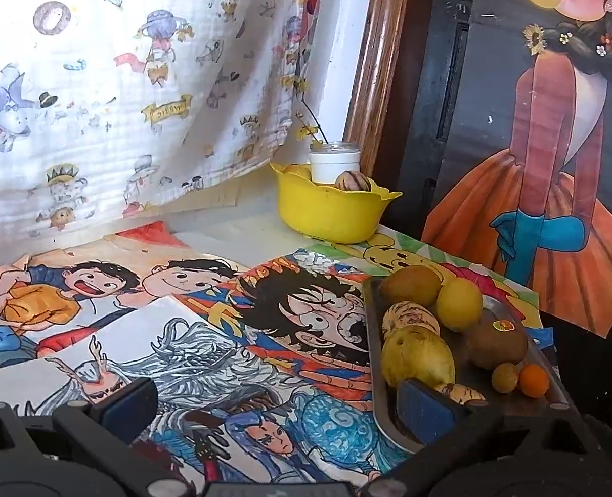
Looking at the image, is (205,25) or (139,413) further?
(205,25)

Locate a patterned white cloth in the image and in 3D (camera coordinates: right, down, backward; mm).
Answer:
(71, 80), at (-202, -157, -263)

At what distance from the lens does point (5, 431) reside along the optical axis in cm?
6.0

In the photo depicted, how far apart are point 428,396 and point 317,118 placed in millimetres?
725

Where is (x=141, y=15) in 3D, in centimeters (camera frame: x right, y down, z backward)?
(-15.6, -23.9, -29.6)

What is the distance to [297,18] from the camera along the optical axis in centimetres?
54.0

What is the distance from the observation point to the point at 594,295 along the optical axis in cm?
74.9

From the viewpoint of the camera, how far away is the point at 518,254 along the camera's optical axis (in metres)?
0.83

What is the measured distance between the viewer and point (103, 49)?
10.94 inches

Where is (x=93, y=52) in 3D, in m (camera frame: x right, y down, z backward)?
(-0.187, -0.186, -0.270)

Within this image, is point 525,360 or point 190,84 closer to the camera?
point 525,360

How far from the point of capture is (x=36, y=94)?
0.24m

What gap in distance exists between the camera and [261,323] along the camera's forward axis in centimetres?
33.2

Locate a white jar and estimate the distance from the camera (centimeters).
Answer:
[334, 165], 56.8 centimeters

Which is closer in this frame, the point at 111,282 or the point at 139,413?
the point at 139,413

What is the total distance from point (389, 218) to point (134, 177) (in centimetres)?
71.2

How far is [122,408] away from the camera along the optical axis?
9.8 centimetres

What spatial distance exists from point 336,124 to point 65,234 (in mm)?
563

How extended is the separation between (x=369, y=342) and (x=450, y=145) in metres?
0.70
